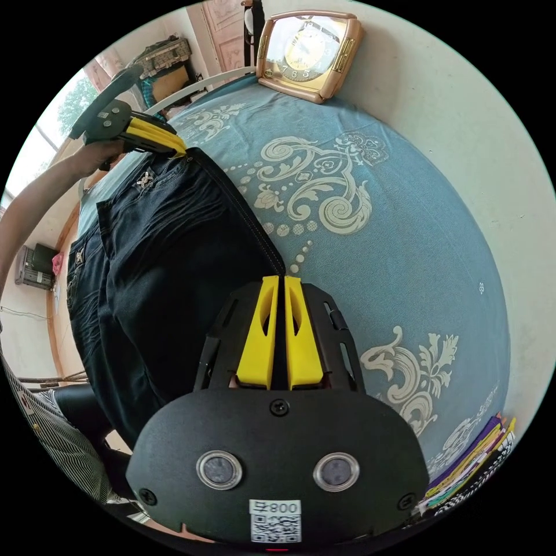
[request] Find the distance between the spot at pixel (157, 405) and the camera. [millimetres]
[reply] about 156 mm
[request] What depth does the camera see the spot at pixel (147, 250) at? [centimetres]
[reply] about 17.6 cm
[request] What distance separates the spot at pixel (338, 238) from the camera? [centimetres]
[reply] about 19.5 cm
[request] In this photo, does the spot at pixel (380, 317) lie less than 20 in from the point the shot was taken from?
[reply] yes
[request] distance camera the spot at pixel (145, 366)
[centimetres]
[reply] about 14.6 cm
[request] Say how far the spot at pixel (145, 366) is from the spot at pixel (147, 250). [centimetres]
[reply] about 15.5 cm
